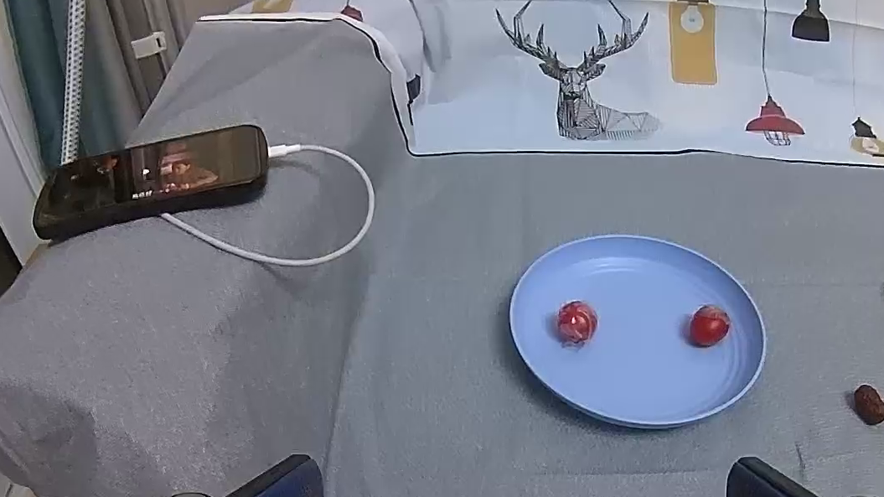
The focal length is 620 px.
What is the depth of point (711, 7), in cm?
69.2
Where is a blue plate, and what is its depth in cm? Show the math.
Pixel: (638, 374)
Edge pixels: (510, 304), (763, 359)
Size in the image = √((763 − 510)² + (359 − 304)²) = 259 px
Actual size ≈ 19.5 cm
Distance from the camera = focal length × actual size / size in the image = 620 × 19.5 / 259 = 46.7 cm
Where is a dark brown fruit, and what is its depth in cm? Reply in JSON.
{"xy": [871, 408], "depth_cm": 41.1}
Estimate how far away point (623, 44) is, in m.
0.711
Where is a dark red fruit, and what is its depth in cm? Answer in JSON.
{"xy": [707, 328], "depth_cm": 46.2}
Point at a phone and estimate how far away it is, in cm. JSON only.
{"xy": [214, 166], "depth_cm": 34.7}
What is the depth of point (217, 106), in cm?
41.1
